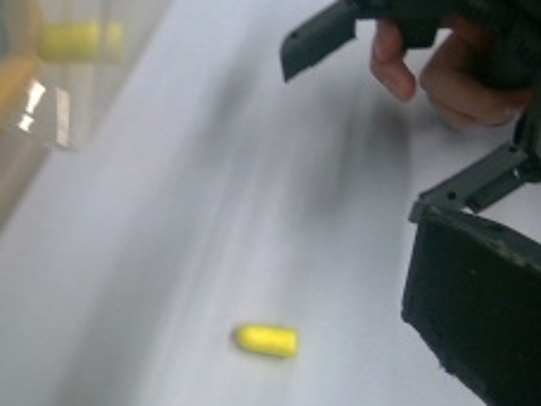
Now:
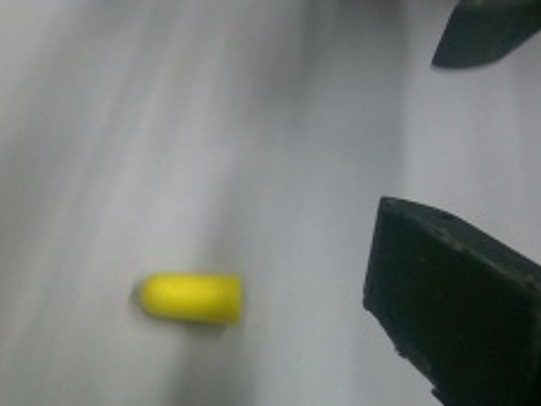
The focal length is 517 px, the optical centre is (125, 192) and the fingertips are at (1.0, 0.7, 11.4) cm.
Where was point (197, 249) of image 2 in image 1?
[269, 309]
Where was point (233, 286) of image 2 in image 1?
[292, 333]
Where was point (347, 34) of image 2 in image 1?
[371, 170]
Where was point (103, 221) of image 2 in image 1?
[212, 289]
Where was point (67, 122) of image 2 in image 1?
[188, 224]
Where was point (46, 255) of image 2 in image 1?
[178, 309]
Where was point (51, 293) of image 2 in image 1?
[182, 332]
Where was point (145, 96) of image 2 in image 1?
[236, 208]
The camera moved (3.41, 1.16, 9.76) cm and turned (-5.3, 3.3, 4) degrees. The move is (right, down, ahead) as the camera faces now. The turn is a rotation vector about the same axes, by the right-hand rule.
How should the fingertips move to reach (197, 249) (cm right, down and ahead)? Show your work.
Same point in image 1: (269, 309)
Lens distortion: small
Without the rotation = (269, 309) rotated by (5.3, -3.3, -4) degrees = (241, 249)
Disparity in x = 241 - 197 = 44 px
Pixels from centre = 241 - 125 = 116 px
Depth = (focal length * move right - pixels from centre * move ahead) / disparity = (517 * 3.41 - 116 * 9.76) / 44 = (1762.97 - 1132.16) / 44 = 630.81 / 44 = 14.3 cm
Right of the camera = (x - centre x) * depth / focal length = (197 - 125) * 14.3 / 517 = 2.0 cm
Down from the camera = (y - centre y) * depth / focal length = (249 - 192) * 14.3 / 517 = 1.6 cm
From the fingertips = (right, down, depth) - fingertips = (2.0, 1.6, 14.3) - (1.0, 0.7, 11.4) = (1.0, 0.9, 2.9) cm
Between the fingers? no
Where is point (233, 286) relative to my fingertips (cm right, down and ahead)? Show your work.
Same point in image 1: (292, 333)
Lens distortion: small
Without the rotation = (292, 333) rotated by (5.3, -3.3, -4) degrees = (264, 270)
Disparity in x = 264 - 233 = 31 px
Pixels from centre = 264 - 125 = 139 px
Depth = (focal length * move right - pixels from centre * move ahead) / disparity = (517 * 3.41 - 139 * 9.76) / 31 = (1762.97 - 1356.64) / 31 = 406.33 / 31 = 13.1 cm
Right of the camera = (x - centre x) * depth / focal length = (233 - 125) * 13.1 / 517 = 2.7 cm
Down from the camera = (y - centre y) * depth / focal length = (286 - 192) * 13.1 / 517 = 2.4 cm
From the fingertips = (right, down, depth) - fingertips = (2.7, 2.4, 13.1) - (1.0, 0.7, 11.4) = (1.7, 1.7, 1.7) cm
Between the fingers? no
